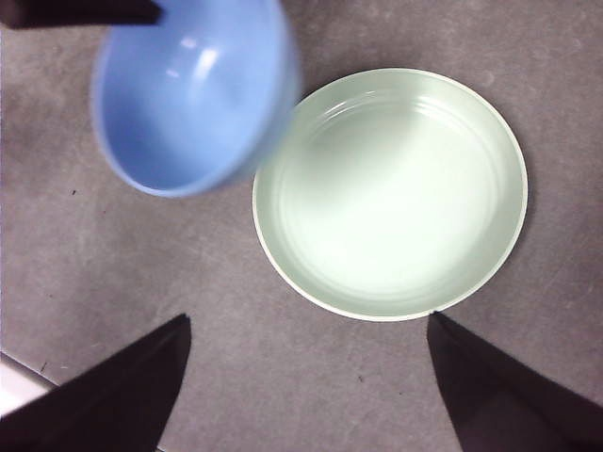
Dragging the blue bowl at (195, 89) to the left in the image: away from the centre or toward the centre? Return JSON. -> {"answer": "away from the centre"}
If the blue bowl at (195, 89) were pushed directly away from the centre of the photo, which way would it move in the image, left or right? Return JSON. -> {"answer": "left"}
